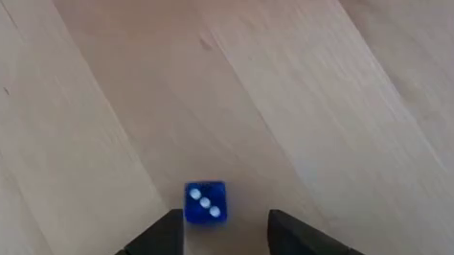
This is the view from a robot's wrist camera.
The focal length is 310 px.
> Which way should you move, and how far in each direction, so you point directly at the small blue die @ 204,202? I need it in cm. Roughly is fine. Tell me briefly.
You'd go 1 centimeter to the left and 1 centimeter up.
